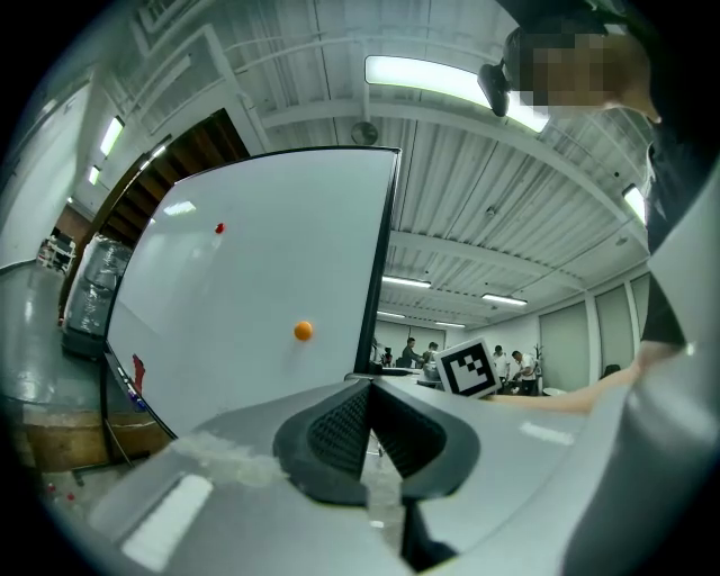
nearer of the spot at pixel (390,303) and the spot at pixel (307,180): the spot at pixel (307,180)
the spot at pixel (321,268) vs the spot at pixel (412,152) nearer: the spot at pixel (321,268)
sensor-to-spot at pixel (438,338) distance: 3.76 metres
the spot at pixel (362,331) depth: 0.25 metres
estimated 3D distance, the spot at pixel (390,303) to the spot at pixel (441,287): 1.21 metres
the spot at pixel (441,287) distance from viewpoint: 3.64 metres
